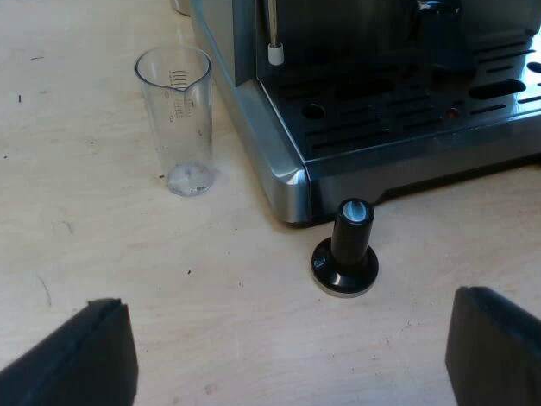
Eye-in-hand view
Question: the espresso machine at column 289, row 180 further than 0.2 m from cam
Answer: Yep

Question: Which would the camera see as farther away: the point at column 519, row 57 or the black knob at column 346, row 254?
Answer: point at column 519, row 57

